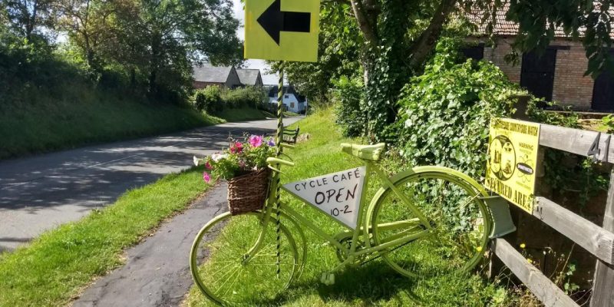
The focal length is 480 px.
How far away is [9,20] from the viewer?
2067 cm

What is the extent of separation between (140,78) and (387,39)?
25.0 m

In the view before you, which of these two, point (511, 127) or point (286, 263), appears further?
point (286, 263)

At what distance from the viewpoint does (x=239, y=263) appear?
153 inches

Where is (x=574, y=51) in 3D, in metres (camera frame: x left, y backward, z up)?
(-9.43, -17.00, 3.58)

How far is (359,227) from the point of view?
368cm

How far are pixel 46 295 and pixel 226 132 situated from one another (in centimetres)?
2492

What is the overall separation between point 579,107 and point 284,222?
1578 centimetres

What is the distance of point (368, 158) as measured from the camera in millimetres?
3574

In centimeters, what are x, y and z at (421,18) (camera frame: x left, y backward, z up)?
(-229, -962, 269)

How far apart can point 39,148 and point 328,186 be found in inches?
601

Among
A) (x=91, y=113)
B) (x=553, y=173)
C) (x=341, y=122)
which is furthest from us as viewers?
(x=91, y=113)

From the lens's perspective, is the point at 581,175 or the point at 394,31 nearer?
the point at 581,175

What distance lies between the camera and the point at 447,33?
12234 mm

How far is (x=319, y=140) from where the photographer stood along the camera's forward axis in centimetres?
1681

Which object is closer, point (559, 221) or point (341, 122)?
point (559, 221)

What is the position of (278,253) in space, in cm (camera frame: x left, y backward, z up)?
(23, -393, -82)

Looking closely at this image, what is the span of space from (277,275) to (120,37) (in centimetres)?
2652

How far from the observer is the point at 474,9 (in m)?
9.16

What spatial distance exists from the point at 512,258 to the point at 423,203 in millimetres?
1242

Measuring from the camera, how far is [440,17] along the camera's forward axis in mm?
8383

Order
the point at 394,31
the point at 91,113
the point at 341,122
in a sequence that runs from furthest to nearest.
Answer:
the point at 91,113 → the point at 341,122 → the point at 394,31

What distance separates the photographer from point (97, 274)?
4789 mm
